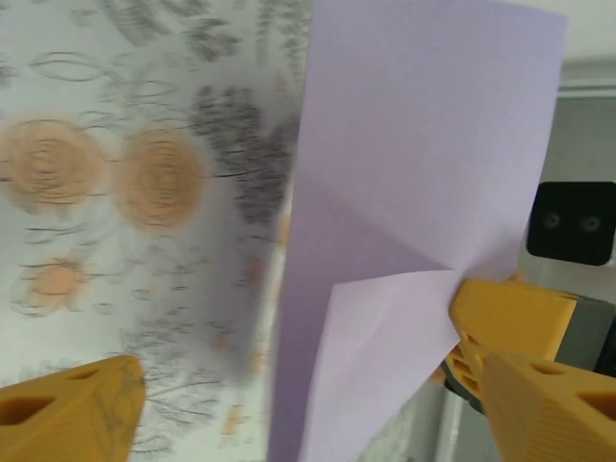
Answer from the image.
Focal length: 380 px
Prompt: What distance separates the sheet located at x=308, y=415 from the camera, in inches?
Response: 4 inches.

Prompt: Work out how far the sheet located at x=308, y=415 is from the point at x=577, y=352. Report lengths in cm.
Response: 10 centimetres.

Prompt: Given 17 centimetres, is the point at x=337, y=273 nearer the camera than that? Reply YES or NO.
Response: YES.

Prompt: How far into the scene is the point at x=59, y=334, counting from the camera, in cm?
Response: 13 centimetres.

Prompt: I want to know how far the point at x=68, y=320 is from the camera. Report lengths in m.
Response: 0.13 metres.

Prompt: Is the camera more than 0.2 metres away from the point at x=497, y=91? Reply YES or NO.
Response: NO.

